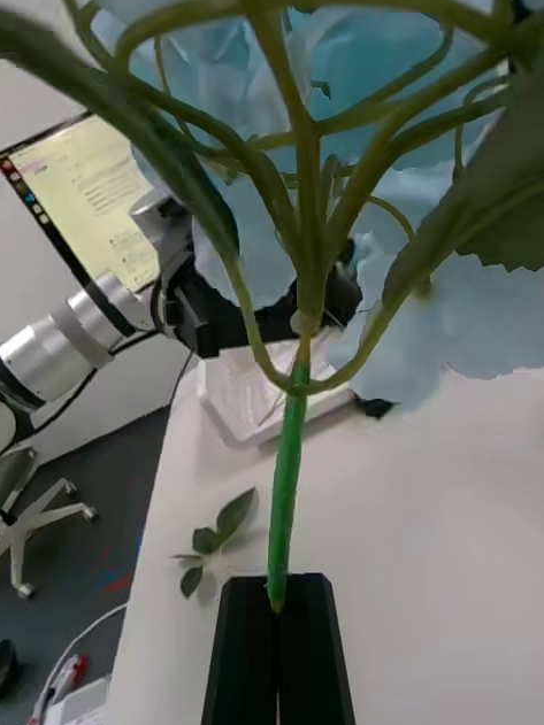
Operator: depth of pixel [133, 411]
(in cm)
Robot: 267.6 cm, roughly.
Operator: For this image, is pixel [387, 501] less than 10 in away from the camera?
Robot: No.
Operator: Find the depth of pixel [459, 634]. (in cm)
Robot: 34.8 cm or so.
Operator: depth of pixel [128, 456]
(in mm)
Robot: 2432 mm.
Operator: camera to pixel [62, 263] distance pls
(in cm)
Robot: It's about 219.5 cm away.
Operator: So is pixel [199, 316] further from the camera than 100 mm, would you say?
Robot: Yes.
